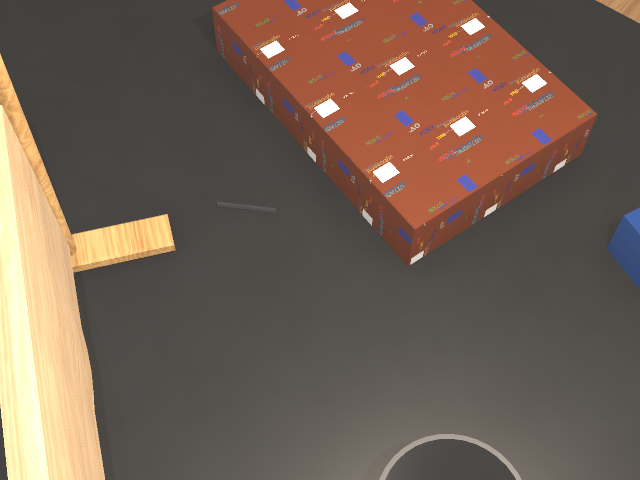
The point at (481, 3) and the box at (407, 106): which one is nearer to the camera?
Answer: box at (407, 106)
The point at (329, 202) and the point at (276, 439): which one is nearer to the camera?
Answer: point at (276, 439)
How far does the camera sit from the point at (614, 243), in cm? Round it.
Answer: 75
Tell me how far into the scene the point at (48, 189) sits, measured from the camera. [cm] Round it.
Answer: 67
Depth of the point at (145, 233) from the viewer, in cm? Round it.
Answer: 75
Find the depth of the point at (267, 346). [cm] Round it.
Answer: 72
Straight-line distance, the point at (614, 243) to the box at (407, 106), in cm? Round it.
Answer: 19
